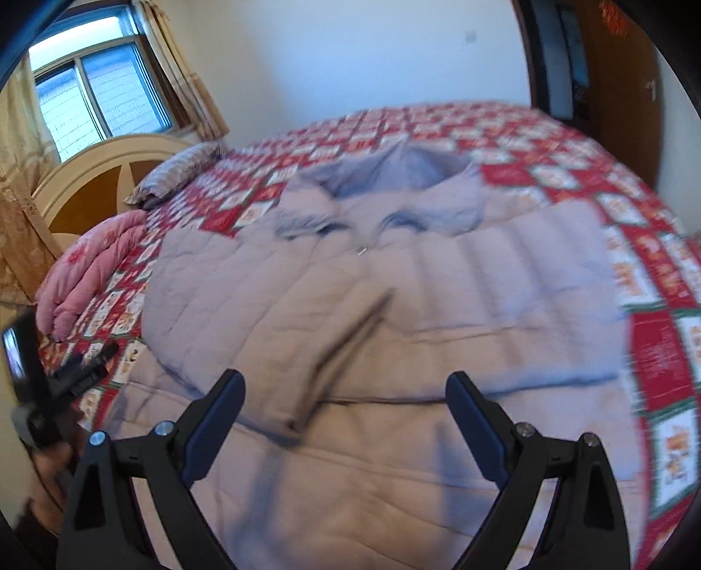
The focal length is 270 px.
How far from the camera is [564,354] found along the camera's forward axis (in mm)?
120

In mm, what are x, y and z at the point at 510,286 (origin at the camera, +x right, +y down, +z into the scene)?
(124, -9, 171)

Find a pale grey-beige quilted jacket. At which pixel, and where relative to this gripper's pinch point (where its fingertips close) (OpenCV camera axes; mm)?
(394, 307), offset (36, -30, 63)

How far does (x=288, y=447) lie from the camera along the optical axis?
0.141m

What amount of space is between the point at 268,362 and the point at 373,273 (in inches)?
4.40

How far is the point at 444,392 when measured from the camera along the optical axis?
0.139 metres

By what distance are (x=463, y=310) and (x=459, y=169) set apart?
0.675 ft

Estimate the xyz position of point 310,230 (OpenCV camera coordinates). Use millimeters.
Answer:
(-39, -81, 316)

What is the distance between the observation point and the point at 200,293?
0.268 m

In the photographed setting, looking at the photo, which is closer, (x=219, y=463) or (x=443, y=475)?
(x=443, y=475)

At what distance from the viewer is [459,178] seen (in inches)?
10.16

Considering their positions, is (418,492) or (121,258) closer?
(418,492)

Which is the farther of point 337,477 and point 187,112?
point 187,112

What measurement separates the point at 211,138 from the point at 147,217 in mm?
1006

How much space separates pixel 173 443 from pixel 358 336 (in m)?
0.133

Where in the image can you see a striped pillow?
(175, 176)

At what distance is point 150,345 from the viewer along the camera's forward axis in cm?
24.4

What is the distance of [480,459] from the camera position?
0.230ft

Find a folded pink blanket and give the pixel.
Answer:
(92, 272)

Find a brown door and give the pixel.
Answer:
[613,87]

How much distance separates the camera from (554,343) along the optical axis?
0.129 meters
